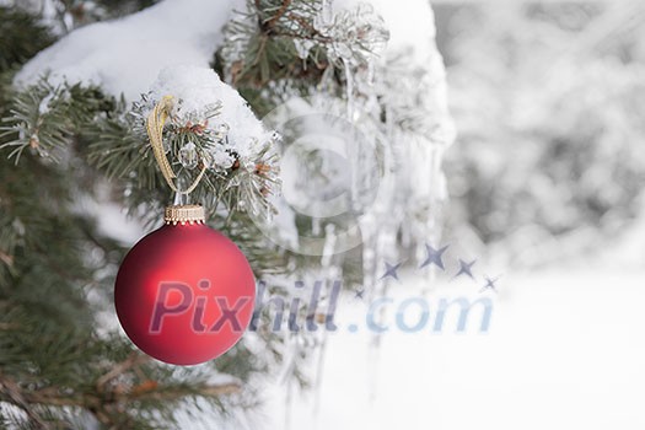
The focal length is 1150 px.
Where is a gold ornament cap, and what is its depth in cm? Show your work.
Position in the image: (184, 214)
Endpoints: (164, 215), (205, 215)
Apparent span = 205 − 164 = 41 px
Physical span ≈ 2.0 cm
Distance = focal length × physical span / apparent span = 1150 × 2.0 / 41 = 56.1 cm
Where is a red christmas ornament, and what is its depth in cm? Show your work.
Position in the image: (184, 290)
Endpoints: (182, 364), (189, 205)
Apparent span = √((189 − 182)² + (364 − 205)²) = 159 px
Physical span ≈ 7.5 cm
Distance = focal length × physical span / apparent span = 1150 × 7.5 / 159 = 54.2 cm
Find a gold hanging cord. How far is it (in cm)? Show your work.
Position in the image: (159, 144)
Endpoints: (155, 105), (181, 193)
Apparent span = √((181 − 155)² + (193 − 105)²) = 92 px
Physical span ≈ 4.3 cm
Distance = focal length × physical span / apparent span = 1150 × 4.3 / 92 = 53.8 cm
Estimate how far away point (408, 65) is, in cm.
69.5
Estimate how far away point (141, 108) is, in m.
0.558
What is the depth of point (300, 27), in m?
0.622
